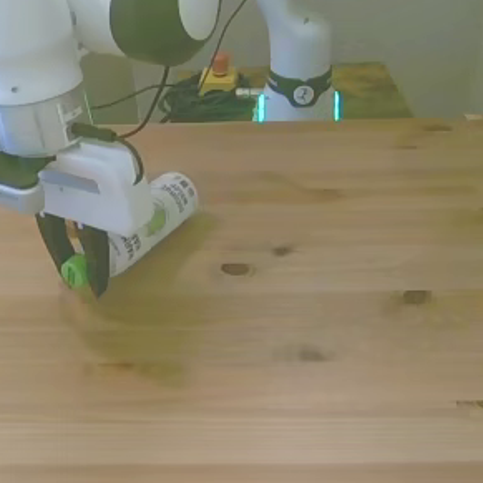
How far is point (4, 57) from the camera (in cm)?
50.6
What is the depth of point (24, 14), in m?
0.493
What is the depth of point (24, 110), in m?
0.526
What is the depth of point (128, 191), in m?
0.544
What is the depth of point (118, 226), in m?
0.557
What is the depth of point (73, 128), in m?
0.551
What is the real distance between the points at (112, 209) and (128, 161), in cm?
4.7
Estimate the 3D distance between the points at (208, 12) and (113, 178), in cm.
15.7
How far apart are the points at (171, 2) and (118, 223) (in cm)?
18.9
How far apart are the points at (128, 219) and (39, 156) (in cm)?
9.7
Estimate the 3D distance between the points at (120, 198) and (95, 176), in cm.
2.8
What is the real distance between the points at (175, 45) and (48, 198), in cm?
18.9
